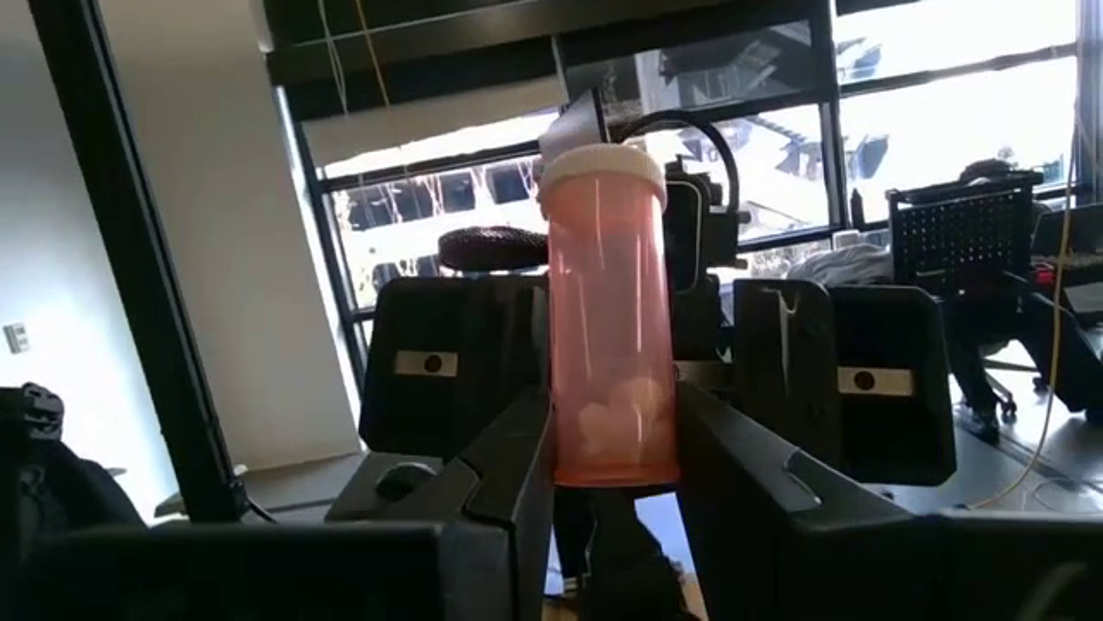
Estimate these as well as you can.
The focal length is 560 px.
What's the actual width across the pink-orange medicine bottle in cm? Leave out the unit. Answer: 2.2
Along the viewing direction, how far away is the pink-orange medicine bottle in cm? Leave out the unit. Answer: 10.6
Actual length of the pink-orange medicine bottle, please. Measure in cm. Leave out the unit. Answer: 6.3
